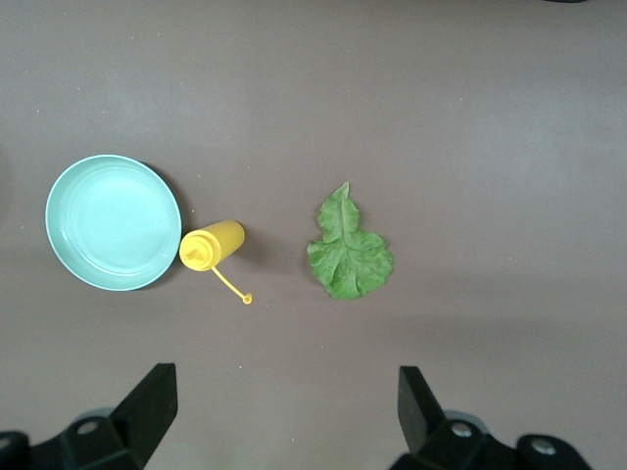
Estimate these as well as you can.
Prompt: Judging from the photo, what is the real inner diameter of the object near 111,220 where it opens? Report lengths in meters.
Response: 0.187 metres.

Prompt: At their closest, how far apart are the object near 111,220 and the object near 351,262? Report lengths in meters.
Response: 0.185 metres.

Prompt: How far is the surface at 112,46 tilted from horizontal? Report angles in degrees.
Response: 0°.

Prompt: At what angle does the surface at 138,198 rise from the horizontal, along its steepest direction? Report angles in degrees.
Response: 2°.

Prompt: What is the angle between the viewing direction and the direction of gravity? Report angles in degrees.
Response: 9°.

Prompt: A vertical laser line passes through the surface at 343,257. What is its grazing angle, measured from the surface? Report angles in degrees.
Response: 87°.

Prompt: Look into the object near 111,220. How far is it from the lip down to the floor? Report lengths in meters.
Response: 0.019 metres.

